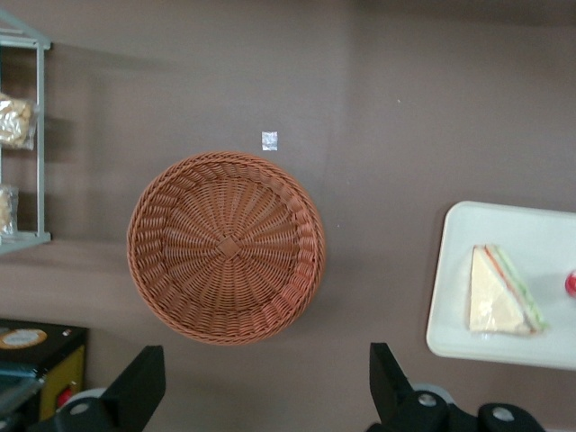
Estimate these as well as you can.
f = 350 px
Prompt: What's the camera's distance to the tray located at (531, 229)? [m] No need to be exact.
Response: Around 0.58 m.

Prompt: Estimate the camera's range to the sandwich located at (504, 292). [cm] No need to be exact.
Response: 56 cm or so.

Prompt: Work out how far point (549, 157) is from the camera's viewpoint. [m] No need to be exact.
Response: Close to 0.57 m.

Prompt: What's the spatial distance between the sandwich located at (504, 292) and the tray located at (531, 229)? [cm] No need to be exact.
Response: ~12 cm

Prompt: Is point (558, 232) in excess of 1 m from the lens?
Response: no

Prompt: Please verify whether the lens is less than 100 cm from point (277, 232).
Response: yes

